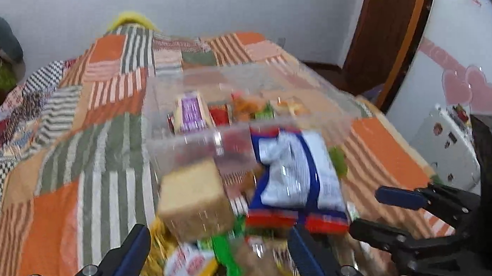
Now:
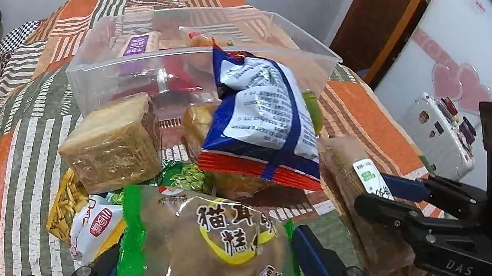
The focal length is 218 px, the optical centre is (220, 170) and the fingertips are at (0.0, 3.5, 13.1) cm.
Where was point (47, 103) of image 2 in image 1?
[108, 159]
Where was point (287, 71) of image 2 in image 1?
[312, 136]
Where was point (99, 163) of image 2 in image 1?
[192, 222]
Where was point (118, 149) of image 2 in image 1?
[209, 213]
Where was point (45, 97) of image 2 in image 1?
[105, 153]
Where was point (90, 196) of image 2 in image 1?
[181, 244]
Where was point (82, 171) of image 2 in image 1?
[177, 228]
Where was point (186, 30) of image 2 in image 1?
[225, 88]
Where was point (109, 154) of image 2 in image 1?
[202, 216]
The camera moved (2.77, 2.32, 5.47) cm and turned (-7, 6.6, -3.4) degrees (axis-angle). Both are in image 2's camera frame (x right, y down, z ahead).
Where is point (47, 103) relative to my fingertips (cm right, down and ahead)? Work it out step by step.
Match in image 1: (108, 159)
Lens distortion: too large to triangulate
Depth by eye ~ 19.8 cm
Right of the camera ~ -21.4 cm
Down from the camera ~ -8.3 cm
From the fingertips = (right, down, depth) - fingertips = (-21.4, -8.3, 19.8) - (0.0, 3.5, 13.1) = (-21.4, -11.8, 6.7) cm
Between the fingers? no
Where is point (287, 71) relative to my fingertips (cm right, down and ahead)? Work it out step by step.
Match in image 1: (312, 136)
Lens distortion: too large to triangulate
Depth by eye ~ 13.8 cm
Right of the camera ~ 4.8 cm
Down from the camera ~ -7.0 cm
From the fingertips = (right, down, depth) - fingertips = (4.8, -7.0, 13.8) - (0.0, 3.5, 13.1) = (4.8, -10.5, 0.7) cm
Between the fingers? no
